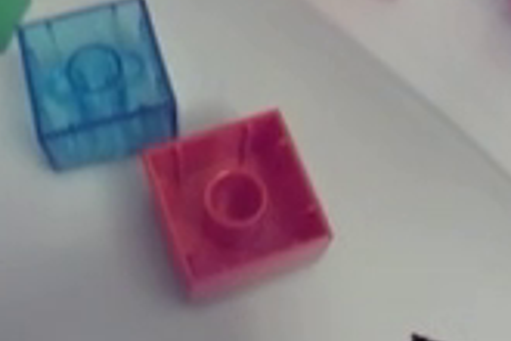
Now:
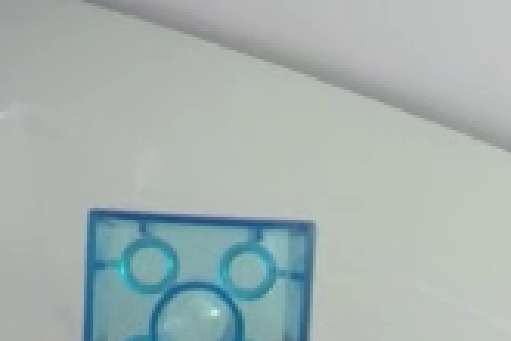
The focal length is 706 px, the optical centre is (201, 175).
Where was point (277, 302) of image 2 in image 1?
moved
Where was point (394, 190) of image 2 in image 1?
out of view
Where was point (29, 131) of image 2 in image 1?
out of view
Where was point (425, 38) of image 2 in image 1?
out of view
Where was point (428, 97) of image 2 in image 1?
out of view
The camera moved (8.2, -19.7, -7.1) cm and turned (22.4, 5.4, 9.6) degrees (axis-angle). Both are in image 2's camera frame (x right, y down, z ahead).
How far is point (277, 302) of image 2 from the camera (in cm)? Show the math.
Match in image 1: it moved, so can't triangulate
Depth ≈ 9.6 cm
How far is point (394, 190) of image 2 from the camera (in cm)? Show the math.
Match in image 1: out of view, so can't triangulate
Depth ≈ 47.7 cm
